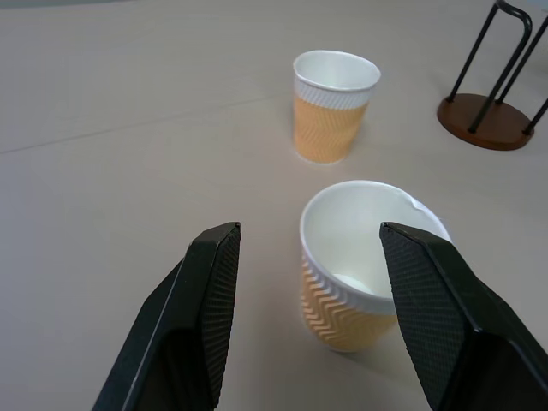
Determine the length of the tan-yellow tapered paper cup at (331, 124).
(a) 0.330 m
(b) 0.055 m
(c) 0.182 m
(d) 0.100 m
(d)
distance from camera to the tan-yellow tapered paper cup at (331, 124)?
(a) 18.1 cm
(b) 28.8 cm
(b)
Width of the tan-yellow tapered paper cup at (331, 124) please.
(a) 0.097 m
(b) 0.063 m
(b)
